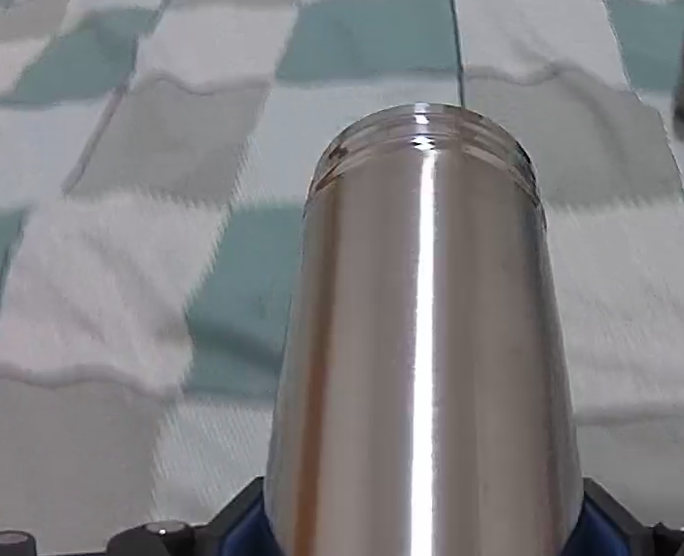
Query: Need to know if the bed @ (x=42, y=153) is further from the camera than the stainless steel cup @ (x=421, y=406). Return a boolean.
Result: true
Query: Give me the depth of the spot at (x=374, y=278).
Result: I'd say 138 mm.
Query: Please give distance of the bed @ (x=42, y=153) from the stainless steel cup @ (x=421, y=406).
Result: Roughly 330 mm in a straight line.
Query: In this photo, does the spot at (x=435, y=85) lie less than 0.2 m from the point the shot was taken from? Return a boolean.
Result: false
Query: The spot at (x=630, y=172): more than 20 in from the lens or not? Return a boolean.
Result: false
